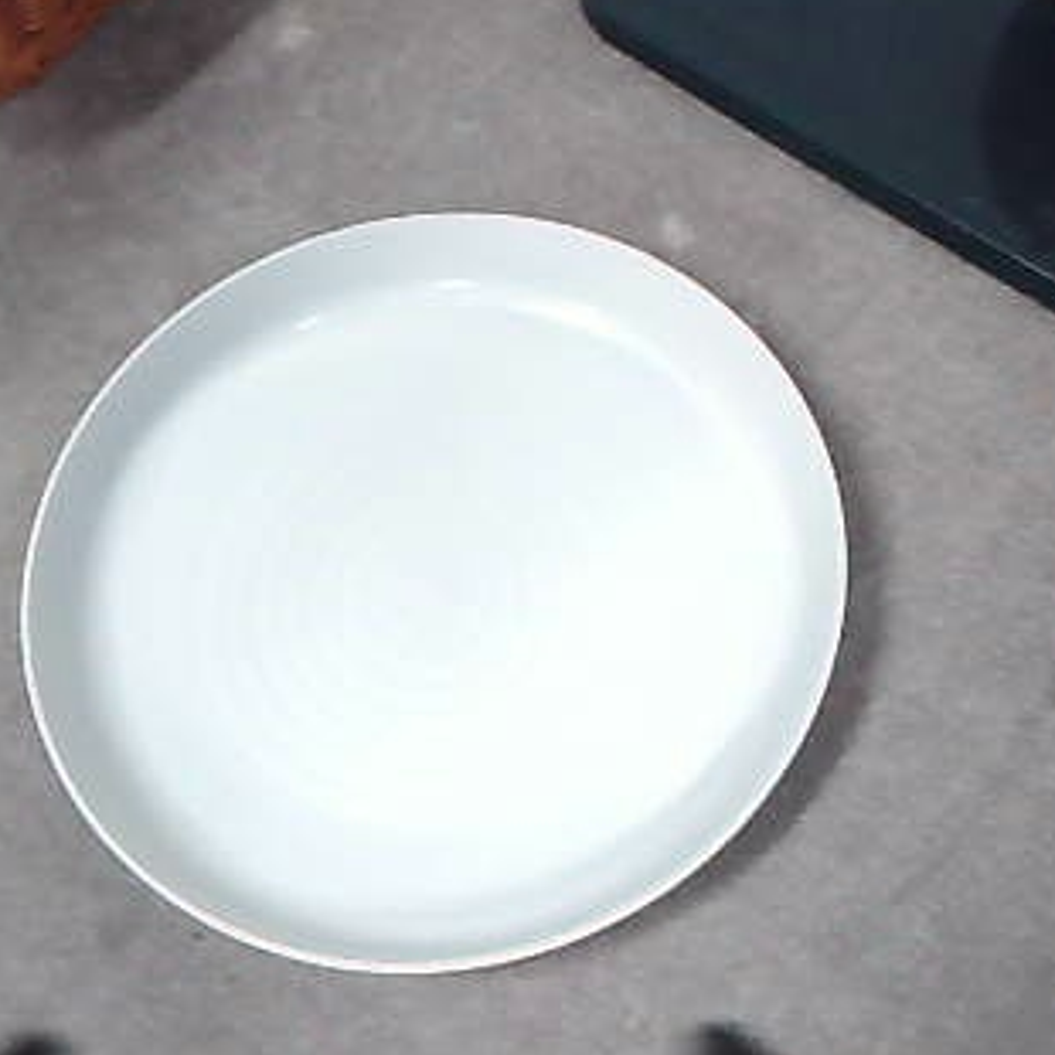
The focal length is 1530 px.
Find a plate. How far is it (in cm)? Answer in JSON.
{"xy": [430, 621], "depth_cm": 35.5}
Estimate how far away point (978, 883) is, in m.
0.32
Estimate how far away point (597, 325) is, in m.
0.37
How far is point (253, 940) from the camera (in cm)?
32.4
